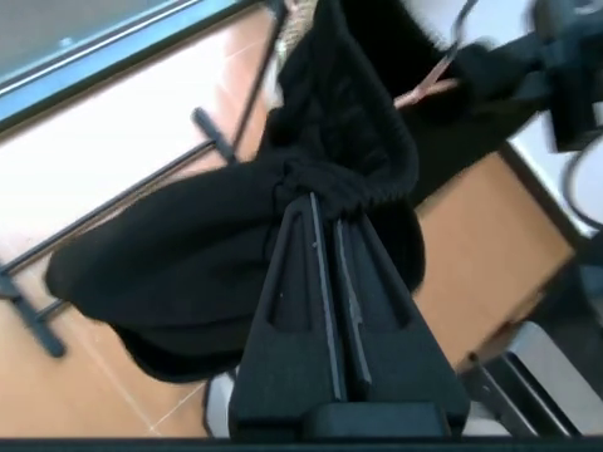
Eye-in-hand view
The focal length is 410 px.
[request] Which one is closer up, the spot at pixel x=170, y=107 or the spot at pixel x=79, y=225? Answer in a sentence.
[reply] Between the spot at pixel x=170, y=107 and the spot at pixel x=79, y=225, the lens is nearest to the spot at pixel x=79, y=225.
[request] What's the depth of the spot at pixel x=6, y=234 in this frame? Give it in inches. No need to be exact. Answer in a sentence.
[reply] The spot at pixel x=6, y=234 is at a depth of 44 inches.
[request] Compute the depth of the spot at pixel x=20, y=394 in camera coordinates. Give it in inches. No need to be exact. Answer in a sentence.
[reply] The range from the camera to the spot at pixel x=20, y=394 is 41 inches.
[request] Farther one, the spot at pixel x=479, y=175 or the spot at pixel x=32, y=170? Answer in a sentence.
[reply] Of the spot at pixel x=479, y=175 and the spot at pixel x=32, y=170, the more distant from the viewpoint is the spot at pixel x=479, y=175.
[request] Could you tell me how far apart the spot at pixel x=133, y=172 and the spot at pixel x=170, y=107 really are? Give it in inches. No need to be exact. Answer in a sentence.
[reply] The segment joining the spot at pixel x=133, y=172 and the spot at pixel x=170, y=107 has a length of 10 inches.
